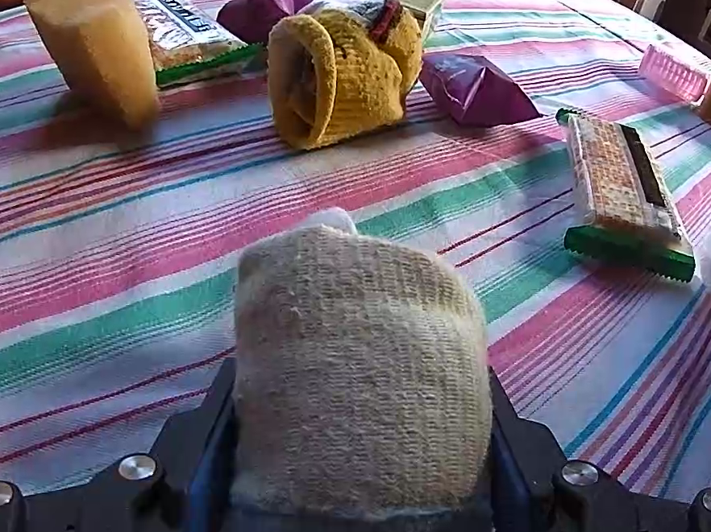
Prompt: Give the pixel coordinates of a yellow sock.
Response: (343, 78)

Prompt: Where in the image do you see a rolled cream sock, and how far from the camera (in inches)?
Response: (359, 392), 3.3 in

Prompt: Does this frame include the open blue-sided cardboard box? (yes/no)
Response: no

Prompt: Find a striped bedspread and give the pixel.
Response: (36, 247)

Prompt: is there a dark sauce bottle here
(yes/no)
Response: no

